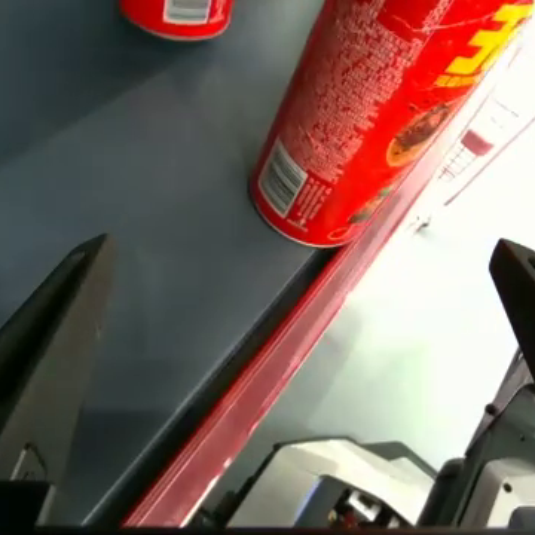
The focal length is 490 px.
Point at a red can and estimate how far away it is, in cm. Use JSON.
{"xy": [400, 54], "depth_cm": 16.1}
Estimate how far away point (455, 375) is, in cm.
135.3
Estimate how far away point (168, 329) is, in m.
0.205
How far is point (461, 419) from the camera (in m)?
1.290
